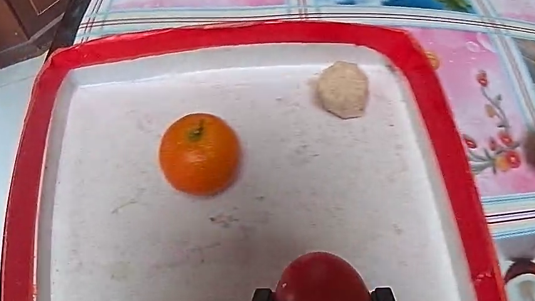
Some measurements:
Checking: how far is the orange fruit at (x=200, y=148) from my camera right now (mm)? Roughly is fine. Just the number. 149
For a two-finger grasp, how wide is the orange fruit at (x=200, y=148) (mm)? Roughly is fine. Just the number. 35
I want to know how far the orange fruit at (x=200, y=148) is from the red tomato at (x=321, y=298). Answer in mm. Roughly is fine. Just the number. 82
